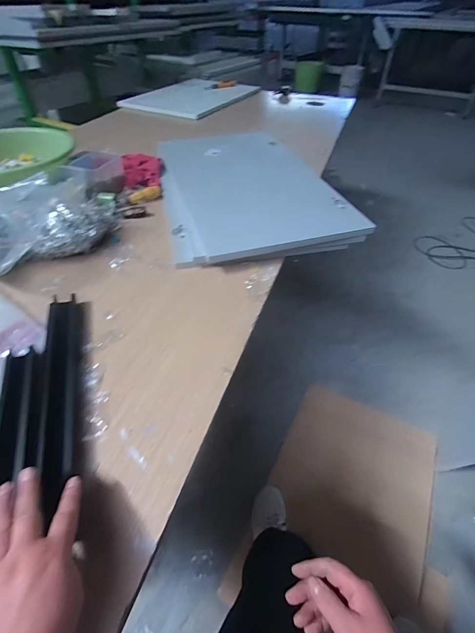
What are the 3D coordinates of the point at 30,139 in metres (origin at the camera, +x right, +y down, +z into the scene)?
(-0.684, -0.587, 1.068)

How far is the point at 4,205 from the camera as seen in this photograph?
63.8 cm

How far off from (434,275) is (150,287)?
2017mm

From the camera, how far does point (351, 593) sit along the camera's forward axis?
1.114 ft

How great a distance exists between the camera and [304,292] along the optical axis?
2.06 meters

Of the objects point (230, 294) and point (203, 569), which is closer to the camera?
point (230, 294)

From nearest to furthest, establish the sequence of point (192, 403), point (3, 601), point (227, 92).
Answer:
point (3, 601) < point (192, 403) < point (227, 92)

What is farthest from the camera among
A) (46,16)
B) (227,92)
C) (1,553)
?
(227,92)

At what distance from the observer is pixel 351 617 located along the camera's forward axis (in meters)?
0.32

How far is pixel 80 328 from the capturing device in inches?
21.98

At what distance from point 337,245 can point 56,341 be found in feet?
2.00

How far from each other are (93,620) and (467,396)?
60.81 inches

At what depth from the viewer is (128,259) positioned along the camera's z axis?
71.6cm

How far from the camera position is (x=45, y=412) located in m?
0.44

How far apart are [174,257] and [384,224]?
196.1cm

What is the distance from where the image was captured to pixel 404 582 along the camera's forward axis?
91.6cm

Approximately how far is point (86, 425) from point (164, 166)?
827 mm

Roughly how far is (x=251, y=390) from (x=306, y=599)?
2.931ft

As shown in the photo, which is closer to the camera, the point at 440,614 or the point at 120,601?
the point at 120,601

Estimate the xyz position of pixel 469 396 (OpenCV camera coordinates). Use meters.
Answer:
(0.986, 0.339, 1.372)

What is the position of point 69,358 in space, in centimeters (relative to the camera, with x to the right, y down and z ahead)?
(-26.3, 6.6, 50.4)

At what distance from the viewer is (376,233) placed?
2.22 meters

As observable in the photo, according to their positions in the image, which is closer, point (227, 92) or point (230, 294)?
point (230, 294)
